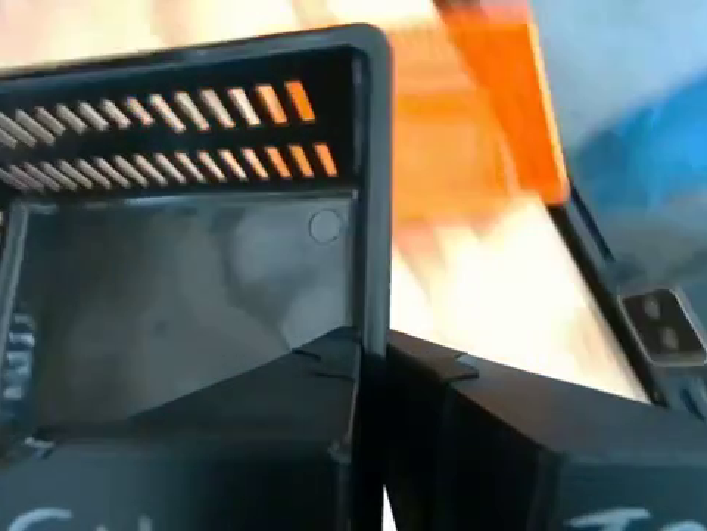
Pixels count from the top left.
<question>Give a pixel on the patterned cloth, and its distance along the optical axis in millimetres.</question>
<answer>not found</answer>
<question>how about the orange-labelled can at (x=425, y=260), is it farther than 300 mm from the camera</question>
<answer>not found</answer>
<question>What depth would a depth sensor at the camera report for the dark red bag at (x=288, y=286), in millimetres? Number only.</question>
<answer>dark red bag not found</answer>
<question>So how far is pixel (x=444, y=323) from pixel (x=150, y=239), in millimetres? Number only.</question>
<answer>170</answer>
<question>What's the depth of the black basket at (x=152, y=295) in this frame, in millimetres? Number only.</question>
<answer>169</answer>
